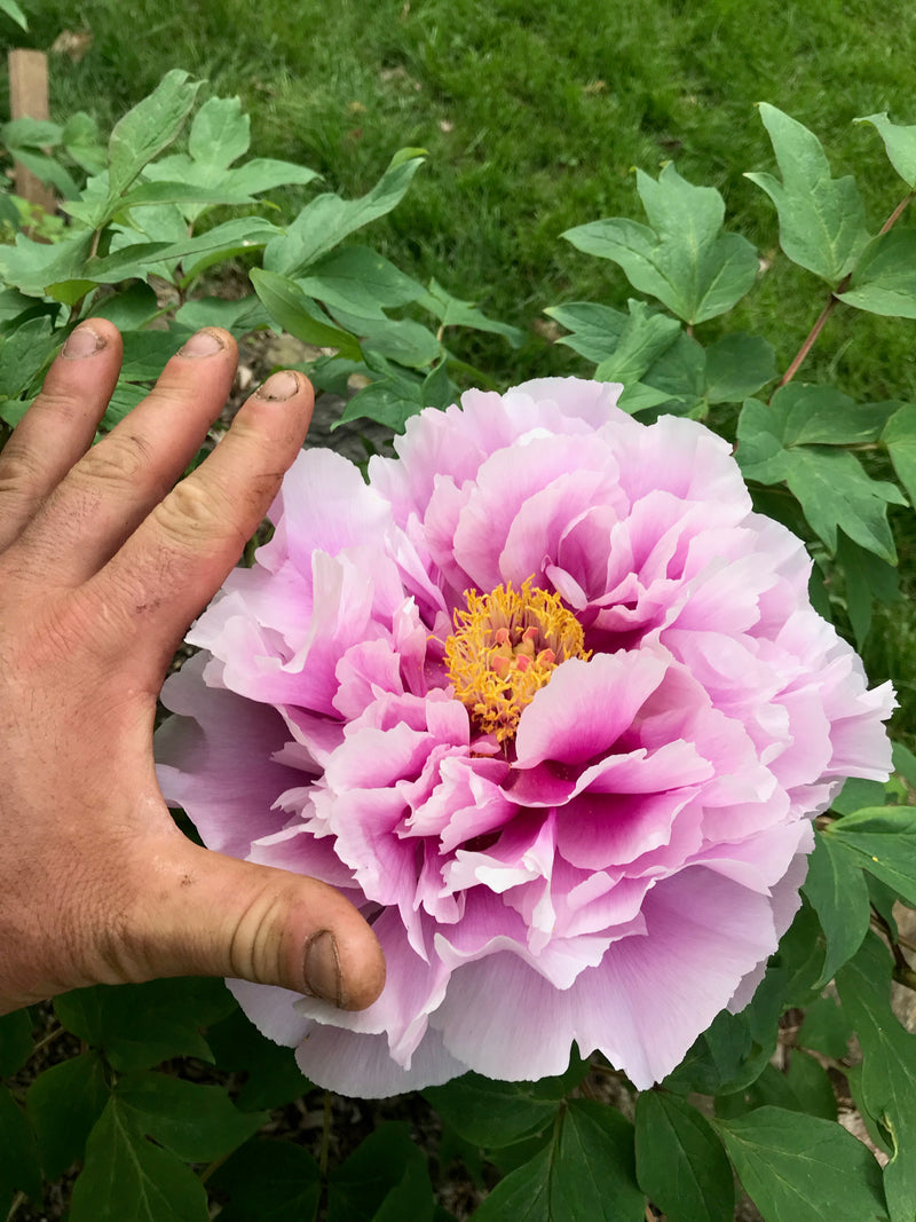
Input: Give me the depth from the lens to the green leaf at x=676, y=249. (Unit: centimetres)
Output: approximately 55.8 centimetres
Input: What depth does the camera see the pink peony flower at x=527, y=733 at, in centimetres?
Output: approximately 37.4 centimetres
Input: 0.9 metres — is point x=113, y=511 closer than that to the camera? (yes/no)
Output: yes
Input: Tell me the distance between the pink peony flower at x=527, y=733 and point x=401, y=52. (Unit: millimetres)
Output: approximately 862 millimetres
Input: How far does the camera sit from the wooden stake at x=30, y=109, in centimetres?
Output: approximately 100.7 centimetres
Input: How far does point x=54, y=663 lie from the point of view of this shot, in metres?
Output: approximately 0.404 metres
